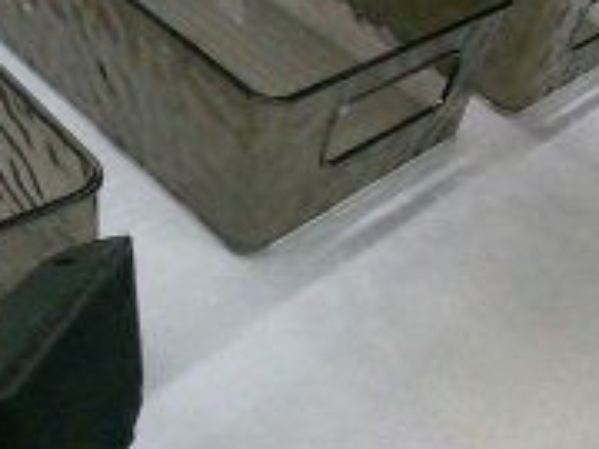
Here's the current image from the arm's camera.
**Question:** Roughly how far is point (111, 374) from point (414, 264) in the actual scene?
**Answer:** Around 22.0 cm.

**Question:** quick check: point (171, 267) or point (14, 154) closer to cam?
**Answer:** Point (14, 154).

**Question:** Is point (414, 264) further back in the scene than point (221, 414)? Reply YES or NO.
**Answer:** YES.

**Question:** Is distance camera to point (111, 374) smaller than 6.3 cm? Reply YES or NO.
**Answer:** NO.

